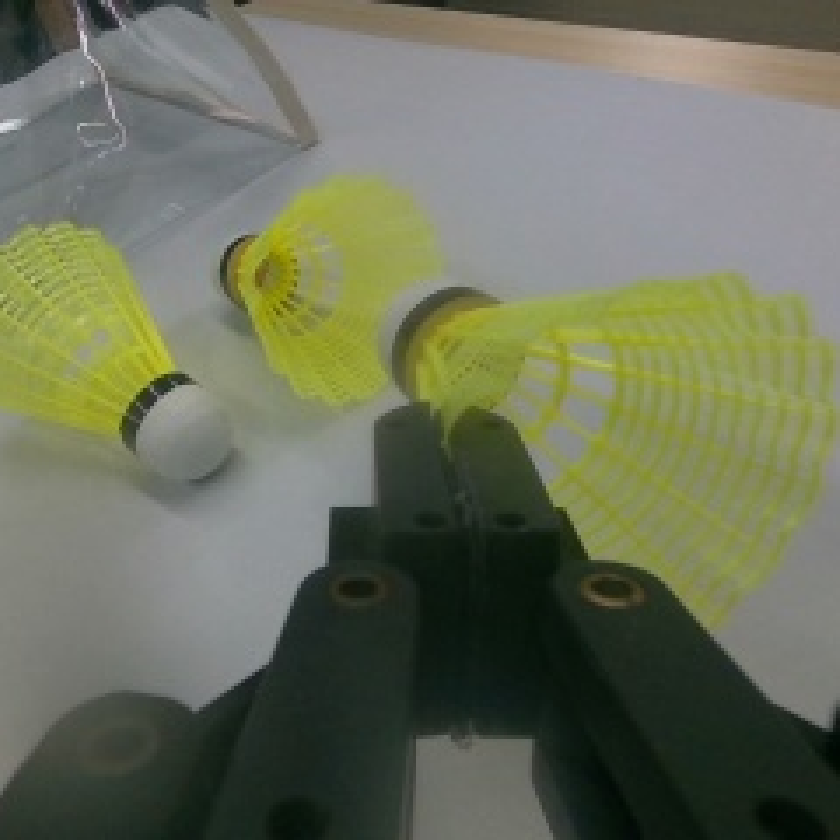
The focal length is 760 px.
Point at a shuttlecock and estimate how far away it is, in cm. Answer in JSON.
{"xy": [54, 348], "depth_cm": 20.7}
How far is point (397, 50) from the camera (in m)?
0.42
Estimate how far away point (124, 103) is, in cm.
42.6
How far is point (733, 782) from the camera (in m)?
0.05
